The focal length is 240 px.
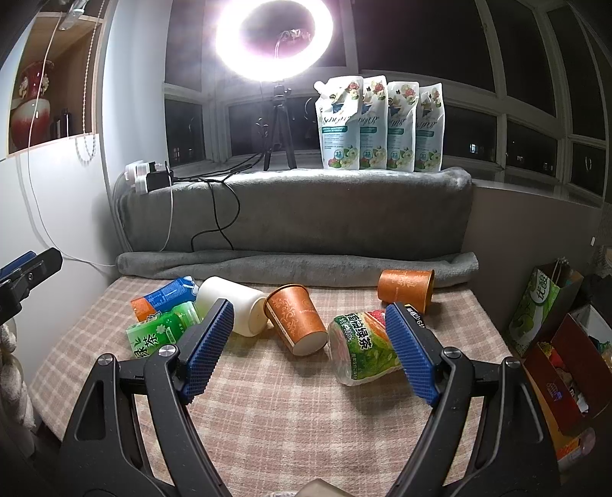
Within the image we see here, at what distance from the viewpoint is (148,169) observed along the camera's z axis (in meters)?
0.453

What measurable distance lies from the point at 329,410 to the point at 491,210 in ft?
1.503

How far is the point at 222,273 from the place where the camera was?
0.437 meters

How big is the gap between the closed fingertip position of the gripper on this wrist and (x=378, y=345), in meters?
0.120

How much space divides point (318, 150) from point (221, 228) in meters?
0.826

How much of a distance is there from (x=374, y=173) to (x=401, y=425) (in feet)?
1.247

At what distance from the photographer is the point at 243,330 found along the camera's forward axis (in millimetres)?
296

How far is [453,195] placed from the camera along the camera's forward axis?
0.369 m

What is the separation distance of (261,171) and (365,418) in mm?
448

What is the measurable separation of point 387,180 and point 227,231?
31.8 cm

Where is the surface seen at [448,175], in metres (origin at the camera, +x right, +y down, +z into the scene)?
(0.265, -0.124, 0.375)

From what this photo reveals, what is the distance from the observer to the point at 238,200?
416 millimetres

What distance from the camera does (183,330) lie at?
25.8 cm

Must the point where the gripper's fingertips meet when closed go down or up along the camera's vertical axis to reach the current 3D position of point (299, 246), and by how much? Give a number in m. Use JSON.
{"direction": "up", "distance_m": 0.028}

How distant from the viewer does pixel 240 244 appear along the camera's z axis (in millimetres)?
460

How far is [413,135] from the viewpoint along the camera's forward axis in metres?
0.437

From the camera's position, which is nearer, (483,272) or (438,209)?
(438,209)

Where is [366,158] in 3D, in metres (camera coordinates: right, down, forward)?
(0.129, -0.183, 0.484)

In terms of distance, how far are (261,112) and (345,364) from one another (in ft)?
3.861

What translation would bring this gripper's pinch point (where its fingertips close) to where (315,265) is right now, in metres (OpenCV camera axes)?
(0.013, 0.006, 0.287)

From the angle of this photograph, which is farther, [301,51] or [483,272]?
[483,272]

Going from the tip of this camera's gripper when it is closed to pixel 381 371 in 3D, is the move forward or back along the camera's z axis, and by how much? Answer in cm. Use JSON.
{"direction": "forward", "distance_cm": 7.7}

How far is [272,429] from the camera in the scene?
182mm

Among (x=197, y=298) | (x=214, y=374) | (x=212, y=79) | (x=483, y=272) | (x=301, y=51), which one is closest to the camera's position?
(x=214, y=374)

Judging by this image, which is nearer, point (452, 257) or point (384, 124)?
point (452, 257)

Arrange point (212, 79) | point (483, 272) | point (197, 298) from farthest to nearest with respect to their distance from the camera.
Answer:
1. point (212, 79)
2. point (483, 272)
3. point (197, 298)

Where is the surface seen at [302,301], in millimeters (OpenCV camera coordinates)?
(-7, 76, 298)
